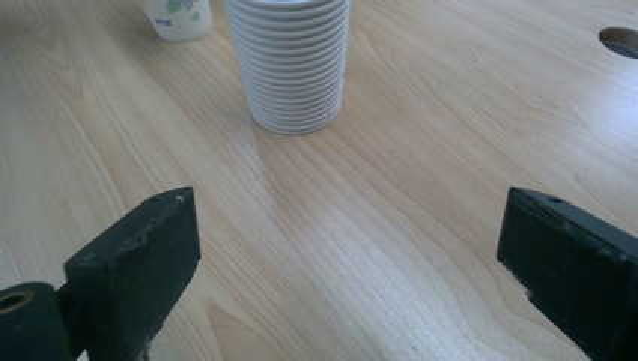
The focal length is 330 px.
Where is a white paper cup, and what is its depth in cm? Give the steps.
Position in the image: (179, 18)
Edge pixels: (151, 21), (211, 21)
Size in the image = 211 - 151 = 60 px
True size ≈ 5.1 cm
Depth = focal length · true size / size in the image = 330 · 5.1 / 60 = 28.0 cm
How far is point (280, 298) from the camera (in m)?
0.18
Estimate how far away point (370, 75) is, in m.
0.27
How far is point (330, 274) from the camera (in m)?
0.18
